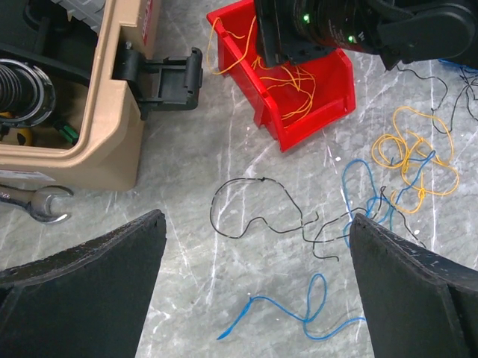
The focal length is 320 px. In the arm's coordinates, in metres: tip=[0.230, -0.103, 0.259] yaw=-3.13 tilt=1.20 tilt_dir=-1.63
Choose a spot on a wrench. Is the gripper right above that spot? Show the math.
Wrench: pixel (33, 201)
Going straight down, the gripper lands at: (232, 257)
Error right in the picture ≈ -0.230 m
Error up in the picture ≈ 0.058 m
Picture right, in the arm's axes = (cos(yaw), sin(yaw)) = (cos(-3.13), sin(-3.13)) = (-1.000, -0.012)
Picture up, in the arm's axes = (-sin(yaw), cos(yaw)) = (0.012, -1.000)
Move = error right * picture right + error up * picture up = -0.230 * (-1.000, -0.012) + 0.058 * (0.012, -1.000) = (0.231, -0.055) m
New position = tip + move = (0.230, -0.103) + (0.231, -0.055) = (0.461, -0.158) m
Distance to move = sqrt(0.231^2 + (-0.055)^2) = 0.237 m
Lined up (within 0.02 m)? 0.237 >= 0.02, so no
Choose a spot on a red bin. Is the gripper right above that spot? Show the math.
Red bin: pixel (235, 15)
Going straight down, the gripper lands at: (232, 257)
Error right in the picture ≈ -0.012 m
Error up in the picture ≈ 0.284 m
Picture right, in the arm's axes = (cos(yaw), sin(yaw)) = (cos(-3.13), sin(-3.13)) = (-1.000, -0.012)
Picture up, in the arm's axes = (-sin(yaw), cos(yaw)) = (0.012, -1.000)
Move = error right * picture right + error up * picture up = -0.012 * (-1.000, -0.012) + 0.284 * (0.012, -1.000) = (0.015, -0.284) m
New position = tip + move = (0.230, -0.103) + (0.015, -0.284) = (0.245, -0.387) m
Distance to move = sqrt(0.015^2 + (-0.284)^2) = 0.284 m
Lined up (within 0.02 m)? 0.284 >= 0.02, so no
